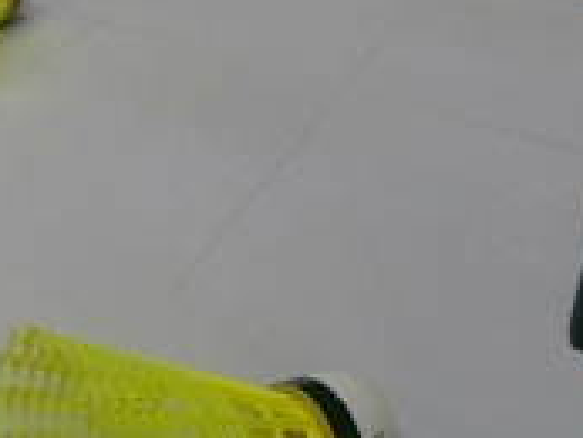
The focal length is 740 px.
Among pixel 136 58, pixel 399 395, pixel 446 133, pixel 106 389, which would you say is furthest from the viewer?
pixel 136 58

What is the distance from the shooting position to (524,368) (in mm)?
204

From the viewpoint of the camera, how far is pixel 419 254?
0.761ft

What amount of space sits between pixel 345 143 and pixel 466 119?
0.172ft

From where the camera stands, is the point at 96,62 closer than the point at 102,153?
No

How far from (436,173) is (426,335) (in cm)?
7.5

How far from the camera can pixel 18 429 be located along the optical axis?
0.475ft

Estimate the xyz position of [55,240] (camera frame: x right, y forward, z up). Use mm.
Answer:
(-72, 216, -7)

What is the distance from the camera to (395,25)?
349 mm

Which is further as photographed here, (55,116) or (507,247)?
(55,116)

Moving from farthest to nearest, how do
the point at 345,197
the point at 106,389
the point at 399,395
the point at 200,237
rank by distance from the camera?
the point at 345,197 → the point at 200,237 → the point at 399,395 → the point at 106,389

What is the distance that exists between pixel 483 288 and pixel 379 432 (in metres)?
0.083

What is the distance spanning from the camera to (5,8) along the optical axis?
0.295 metres

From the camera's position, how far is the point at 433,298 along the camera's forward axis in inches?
8.62

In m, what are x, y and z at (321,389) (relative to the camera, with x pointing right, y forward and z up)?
(0.005, 0.154, -0.034)

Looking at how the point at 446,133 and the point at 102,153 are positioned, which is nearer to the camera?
the point at 102,153

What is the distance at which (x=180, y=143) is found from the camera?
26.1cm

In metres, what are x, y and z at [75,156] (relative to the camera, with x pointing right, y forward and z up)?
(-0.075, 0.248, 0.022)

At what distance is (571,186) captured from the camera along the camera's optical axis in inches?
10.50

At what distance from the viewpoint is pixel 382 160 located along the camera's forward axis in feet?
0.876

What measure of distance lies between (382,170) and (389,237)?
0.034 meters

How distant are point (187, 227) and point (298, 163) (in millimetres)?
51
